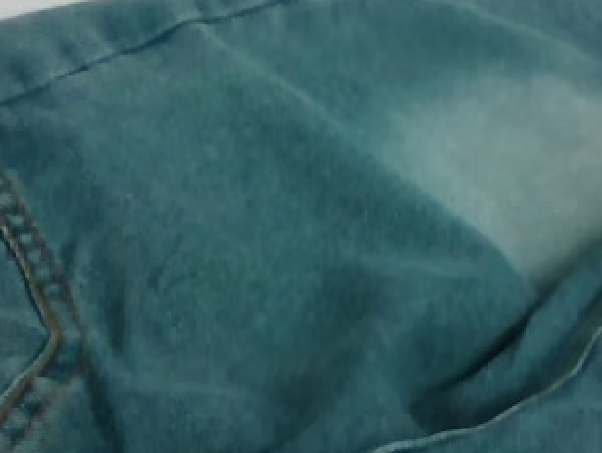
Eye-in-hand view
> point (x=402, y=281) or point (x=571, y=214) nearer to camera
Point (x=402, y=281).
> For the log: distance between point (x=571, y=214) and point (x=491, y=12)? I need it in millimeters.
106 mm.
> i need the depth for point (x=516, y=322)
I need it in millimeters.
351 mm.
